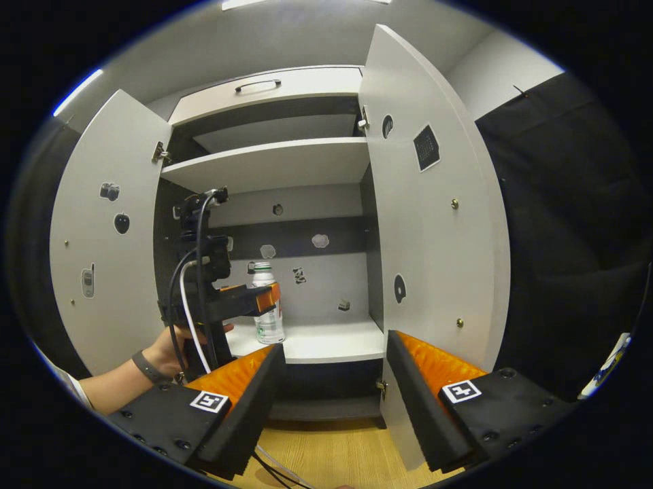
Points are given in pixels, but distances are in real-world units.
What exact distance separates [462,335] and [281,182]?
0.563 m

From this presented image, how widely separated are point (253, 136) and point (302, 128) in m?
0.143

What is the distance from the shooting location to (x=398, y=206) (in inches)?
9.71

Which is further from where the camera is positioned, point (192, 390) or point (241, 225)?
point (241, 225)

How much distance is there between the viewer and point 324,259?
2.021 feet

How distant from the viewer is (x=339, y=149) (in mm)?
389

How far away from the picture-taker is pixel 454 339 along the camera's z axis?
0.403 feet

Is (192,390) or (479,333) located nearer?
(192,390)

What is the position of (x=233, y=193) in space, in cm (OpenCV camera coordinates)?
(-29.8, -18.6, 63.5)

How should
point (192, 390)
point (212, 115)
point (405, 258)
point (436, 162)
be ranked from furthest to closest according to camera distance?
point (212, 115)
point (405, 258)
point (436, 162)
point (192, 390)

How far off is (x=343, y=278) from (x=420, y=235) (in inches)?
17.31

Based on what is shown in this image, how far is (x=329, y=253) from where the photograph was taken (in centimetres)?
61.7

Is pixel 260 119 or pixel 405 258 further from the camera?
pixel 260 119

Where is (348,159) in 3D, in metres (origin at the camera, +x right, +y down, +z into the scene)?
(0.049, -0.212, 0.444)

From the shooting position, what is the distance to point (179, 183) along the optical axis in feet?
1.429

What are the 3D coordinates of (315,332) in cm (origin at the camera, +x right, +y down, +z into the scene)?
(-2.7, 23.7, 47.7)

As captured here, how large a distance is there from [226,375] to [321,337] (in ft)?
1.281

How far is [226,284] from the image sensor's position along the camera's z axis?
0.615 meters

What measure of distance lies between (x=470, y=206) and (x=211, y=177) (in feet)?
1.717

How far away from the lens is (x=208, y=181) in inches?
18.55

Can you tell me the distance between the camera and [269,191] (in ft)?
2.080

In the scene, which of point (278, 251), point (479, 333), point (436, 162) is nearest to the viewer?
point (479, 333)

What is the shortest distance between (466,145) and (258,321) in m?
0.466
